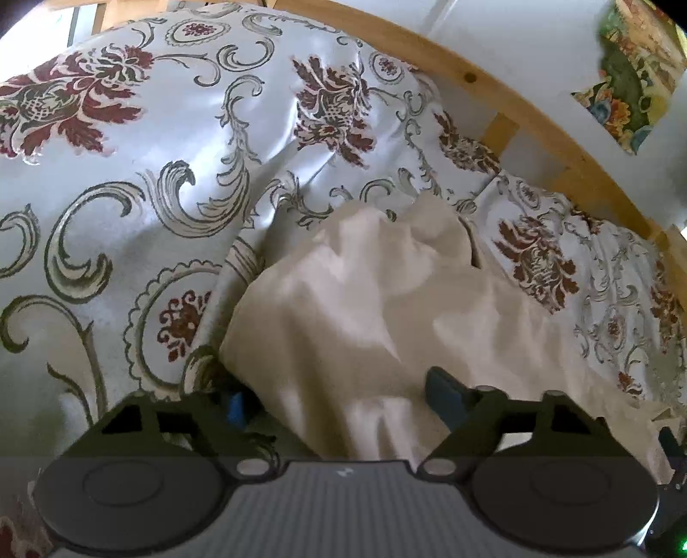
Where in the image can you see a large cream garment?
[369, 309]

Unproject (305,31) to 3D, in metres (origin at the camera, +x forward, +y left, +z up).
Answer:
(0.299, 0.052, 0.340)

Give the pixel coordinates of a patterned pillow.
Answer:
(86, 129)

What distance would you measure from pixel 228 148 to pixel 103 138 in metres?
0.10

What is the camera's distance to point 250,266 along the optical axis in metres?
0.17

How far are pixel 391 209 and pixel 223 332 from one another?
9.10 inches

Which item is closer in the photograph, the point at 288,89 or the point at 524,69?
the point at 288,89

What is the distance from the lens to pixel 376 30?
1.324 feet

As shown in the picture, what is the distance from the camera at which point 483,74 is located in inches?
16.77

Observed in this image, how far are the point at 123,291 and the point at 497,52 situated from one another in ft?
2.25

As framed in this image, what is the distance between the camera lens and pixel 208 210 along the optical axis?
0.621ft

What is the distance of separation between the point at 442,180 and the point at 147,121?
36.3 centimetres

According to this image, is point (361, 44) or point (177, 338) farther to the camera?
point (361, 44)

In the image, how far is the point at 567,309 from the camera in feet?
1.19

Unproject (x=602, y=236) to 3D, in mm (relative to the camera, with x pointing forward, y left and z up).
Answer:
(461, -498, 116)

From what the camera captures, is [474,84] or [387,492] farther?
[474,84]

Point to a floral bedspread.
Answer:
(129, 180)

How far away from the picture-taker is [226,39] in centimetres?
22.9

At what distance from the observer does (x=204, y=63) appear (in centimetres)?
20.9

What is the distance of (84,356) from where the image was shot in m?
0.11
